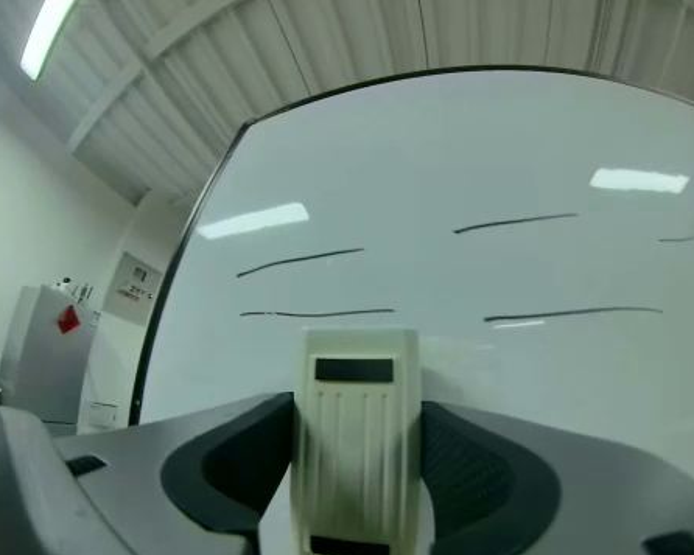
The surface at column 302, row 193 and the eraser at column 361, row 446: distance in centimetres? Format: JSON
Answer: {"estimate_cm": 20.7}
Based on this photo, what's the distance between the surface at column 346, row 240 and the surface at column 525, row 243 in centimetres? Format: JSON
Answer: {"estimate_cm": 12.4}
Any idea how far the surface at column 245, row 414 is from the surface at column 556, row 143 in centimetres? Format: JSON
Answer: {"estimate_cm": 29.9}
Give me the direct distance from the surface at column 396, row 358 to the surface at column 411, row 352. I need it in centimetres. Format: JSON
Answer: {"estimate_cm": 0.8}
